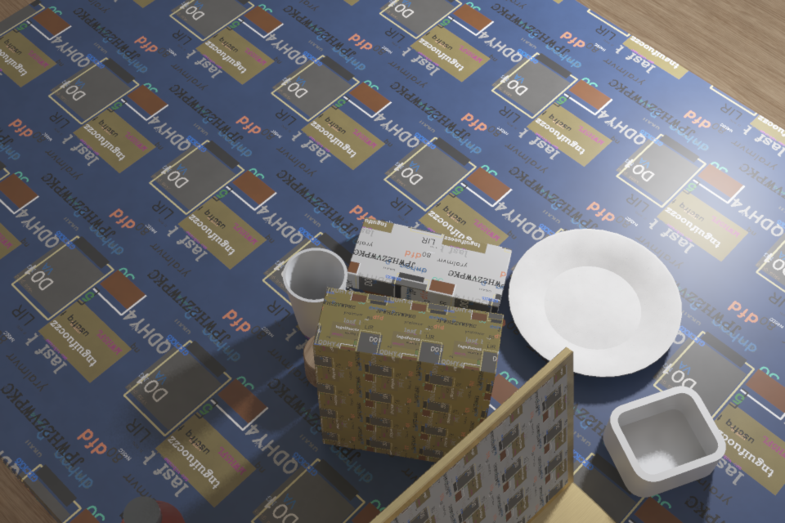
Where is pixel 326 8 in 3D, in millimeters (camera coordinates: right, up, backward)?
(-88, 338, -1435)

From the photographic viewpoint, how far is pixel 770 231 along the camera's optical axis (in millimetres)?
1245

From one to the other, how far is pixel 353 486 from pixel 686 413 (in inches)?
13.77

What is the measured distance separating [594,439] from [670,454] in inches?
3.00

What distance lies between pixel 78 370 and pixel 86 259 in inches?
5.56

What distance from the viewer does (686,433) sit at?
110.1 centimetres

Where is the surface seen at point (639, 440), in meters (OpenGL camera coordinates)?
(0.252, -0.182, -1.097)

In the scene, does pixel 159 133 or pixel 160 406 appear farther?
pixel 159 133

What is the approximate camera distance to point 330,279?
44.93 inches

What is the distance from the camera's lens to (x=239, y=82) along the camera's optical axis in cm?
136.1

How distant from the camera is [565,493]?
1056 mm

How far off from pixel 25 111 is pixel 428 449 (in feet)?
2.202

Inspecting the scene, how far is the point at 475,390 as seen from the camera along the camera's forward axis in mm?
937

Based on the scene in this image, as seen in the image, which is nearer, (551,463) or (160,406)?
(551,463)

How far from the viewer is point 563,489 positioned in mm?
1055

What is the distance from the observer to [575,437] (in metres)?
1.101

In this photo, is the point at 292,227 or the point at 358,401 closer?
the point at 358,401
